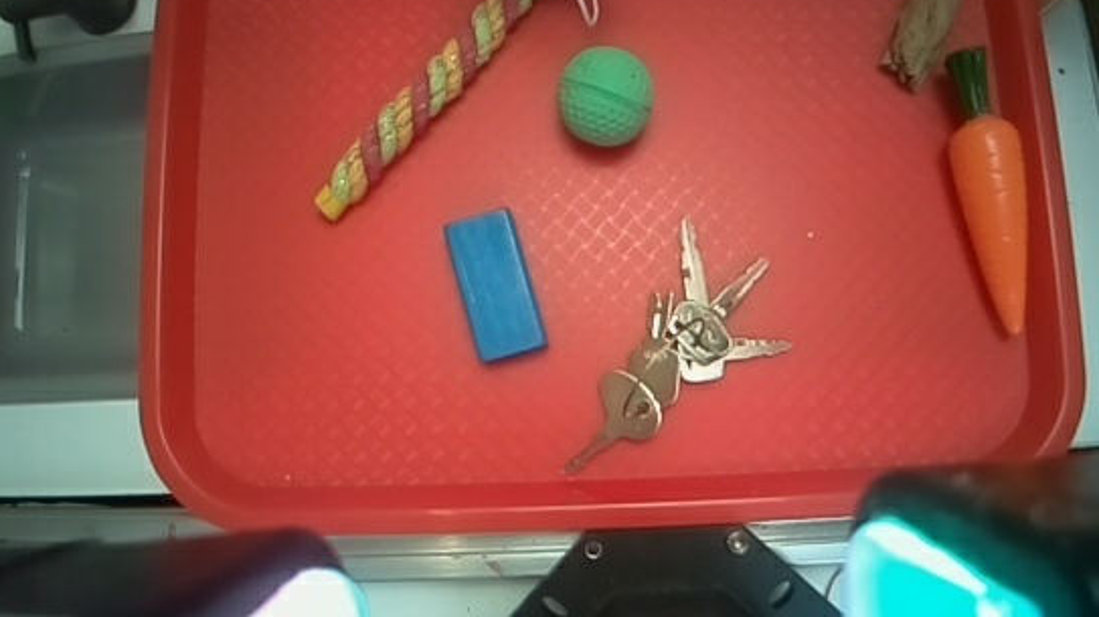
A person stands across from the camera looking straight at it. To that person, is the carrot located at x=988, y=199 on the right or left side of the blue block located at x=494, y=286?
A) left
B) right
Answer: A
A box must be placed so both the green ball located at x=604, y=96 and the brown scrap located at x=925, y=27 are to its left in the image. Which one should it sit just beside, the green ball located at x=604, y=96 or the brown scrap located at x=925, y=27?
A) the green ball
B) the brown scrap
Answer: B
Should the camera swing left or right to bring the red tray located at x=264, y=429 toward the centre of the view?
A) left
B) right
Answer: A
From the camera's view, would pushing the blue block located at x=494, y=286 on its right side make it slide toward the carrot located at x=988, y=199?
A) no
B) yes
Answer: A
